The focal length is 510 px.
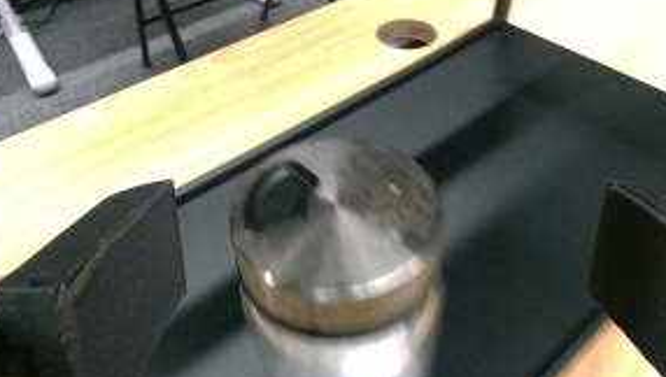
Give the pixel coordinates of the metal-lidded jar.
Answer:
(341, 285)

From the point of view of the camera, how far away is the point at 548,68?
0.36 metres

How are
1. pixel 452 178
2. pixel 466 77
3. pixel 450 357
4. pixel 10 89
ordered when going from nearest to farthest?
pixel 450 357, pixel 452 178, pixel 466 77, pixel 10 89

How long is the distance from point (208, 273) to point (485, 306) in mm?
130

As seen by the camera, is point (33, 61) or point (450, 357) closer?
point (450, 357)

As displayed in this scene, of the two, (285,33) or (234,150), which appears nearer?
(234,150)

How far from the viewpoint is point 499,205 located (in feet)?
0.87

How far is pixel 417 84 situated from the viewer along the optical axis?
34.9 cm

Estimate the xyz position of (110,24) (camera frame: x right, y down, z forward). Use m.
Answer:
(-0.749, -0.554, 1.742)

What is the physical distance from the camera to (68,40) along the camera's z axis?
1679mm

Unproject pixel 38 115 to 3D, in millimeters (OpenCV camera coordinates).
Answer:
(-800, -199, 1400)

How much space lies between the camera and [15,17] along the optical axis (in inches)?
63.55

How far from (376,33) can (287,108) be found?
0.12 metres

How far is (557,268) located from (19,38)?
180.9 cm

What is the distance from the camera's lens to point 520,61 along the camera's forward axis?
1.198 feet

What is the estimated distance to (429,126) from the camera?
0.32 m

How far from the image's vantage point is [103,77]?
1512 mm

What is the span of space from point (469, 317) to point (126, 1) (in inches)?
77.78
